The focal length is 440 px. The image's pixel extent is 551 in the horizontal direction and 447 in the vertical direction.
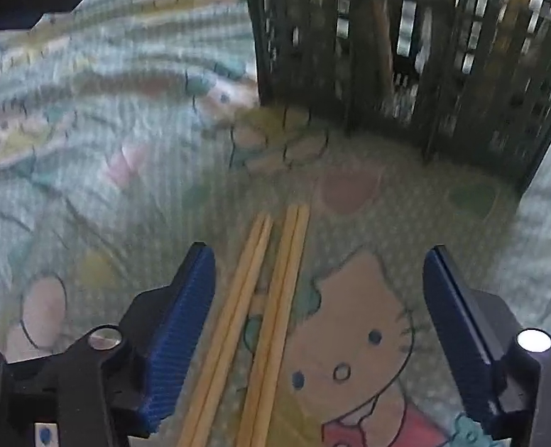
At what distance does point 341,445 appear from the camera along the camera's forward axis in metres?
0.15

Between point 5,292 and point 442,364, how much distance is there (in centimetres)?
21.6

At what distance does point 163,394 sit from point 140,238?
14.5 centimetres

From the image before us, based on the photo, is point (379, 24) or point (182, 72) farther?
point (182, 72)

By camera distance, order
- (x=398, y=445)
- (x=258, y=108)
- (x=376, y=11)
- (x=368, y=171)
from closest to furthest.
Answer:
(x=398, y=445), (x=376, y=11), (x=368, y=171), (x=258, y=108)

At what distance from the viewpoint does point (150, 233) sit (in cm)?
21.6

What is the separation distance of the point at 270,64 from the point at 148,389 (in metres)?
0.21

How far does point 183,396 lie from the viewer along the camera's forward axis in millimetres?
171

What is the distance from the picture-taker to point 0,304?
0.20 metres

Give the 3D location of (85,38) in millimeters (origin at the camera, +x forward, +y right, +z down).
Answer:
(336, -173, -155)

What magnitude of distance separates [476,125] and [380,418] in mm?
148

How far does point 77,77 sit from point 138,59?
5.0cm

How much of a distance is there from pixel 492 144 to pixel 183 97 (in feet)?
0.63

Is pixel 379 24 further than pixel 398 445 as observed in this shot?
Yes

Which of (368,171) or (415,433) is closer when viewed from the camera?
(415,433)

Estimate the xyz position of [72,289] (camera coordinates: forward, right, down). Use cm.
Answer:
(20.0, -10.1, 3.6)

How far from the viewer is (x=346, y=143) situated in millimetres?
242

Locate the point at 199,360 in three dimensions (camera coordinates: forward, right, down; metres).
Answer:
(0.180, -0.033, 0.059)

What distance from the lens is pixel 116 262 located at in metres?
0.21

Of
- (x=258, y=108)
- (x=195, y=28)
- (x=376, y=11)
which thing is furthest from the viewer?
(x=195, y=28)

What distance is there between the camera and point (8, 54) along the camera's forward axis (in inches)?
13.15

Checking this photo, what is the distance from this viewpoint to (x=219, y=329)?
185 millimetres

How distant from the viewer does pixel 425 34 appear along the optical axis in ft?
0.58
